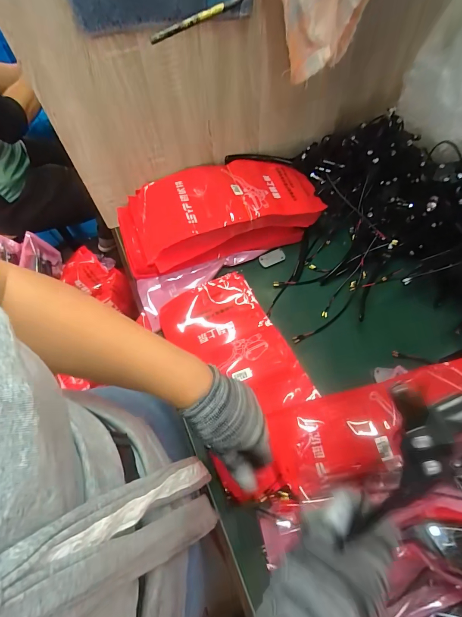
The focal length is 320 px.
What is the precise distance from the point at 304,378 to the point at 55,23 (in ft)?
1.912

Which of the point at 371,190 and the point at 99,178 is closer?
the point at 99,178

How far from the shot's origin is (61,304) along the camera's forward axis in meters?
0.300

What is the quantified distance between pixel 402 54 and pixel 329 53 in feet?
0.659

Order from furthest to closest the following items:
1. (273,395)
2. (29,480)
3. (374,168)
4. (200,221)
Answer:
1. (374,168)
2. (200,221)
3. (273,395)
4. (29,480)

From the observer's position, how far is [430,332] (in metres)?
0.608

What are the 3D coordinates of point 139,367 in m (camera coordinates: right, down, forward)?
(-0.091, 0.059, 0.323)

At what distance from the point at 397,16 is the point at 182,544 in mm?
775

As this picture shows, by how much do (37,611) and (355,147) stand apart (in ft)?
2.450

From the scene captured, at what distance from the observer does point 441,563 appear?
0.358 m

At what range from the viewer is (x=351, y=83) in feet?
2.022

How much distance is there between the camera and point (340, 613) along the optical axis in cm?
20.5

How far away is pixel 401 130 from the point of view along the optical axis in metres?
0.624

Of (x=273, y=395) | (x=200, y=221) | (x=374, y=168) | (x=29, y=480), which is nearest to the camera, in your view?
(x=29, y=480)

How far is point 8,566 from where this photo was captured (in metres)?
0.117

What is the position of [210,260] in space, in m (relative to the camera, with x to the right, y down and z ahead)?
(-0.039, -0.092, 0.629)

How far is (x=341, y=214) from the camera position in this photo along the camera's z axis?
25.65 inches

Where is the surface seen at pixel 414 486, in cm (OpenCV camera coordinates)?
(14.5, 14.1, 25.7)

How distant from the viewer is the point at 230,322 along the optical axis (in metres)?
0.559

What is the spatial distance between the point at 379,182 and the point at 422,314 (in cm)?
27.4

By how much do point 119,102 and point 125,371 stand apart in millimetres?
439

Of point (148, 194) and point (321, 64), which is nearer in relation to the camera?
point (321, 64)

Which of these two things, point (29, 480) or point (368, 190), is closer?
point (29, 480)
